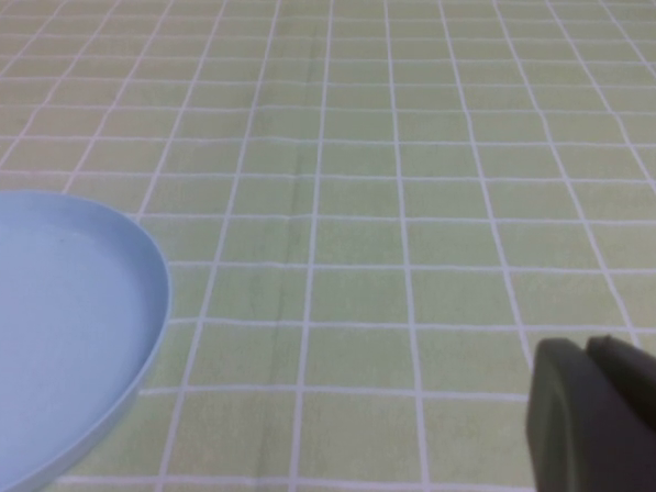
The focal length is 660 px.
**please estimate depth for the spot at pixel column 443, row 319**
about 12.3 inches

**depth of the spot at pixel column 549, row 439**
about 4.2 inches

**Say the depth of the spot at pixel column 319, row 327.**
about 12.2 inches

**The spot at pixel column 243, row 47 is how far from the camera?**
about 21.9 inches

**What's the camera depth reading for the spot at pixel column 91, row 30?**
about 23.0 inches

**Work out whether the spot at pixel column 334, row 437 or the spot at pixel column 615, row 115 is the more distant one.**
the spot at pixel column 615, row 115

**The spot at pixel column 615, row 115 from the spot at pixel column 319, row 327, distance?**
about 11.2 inches

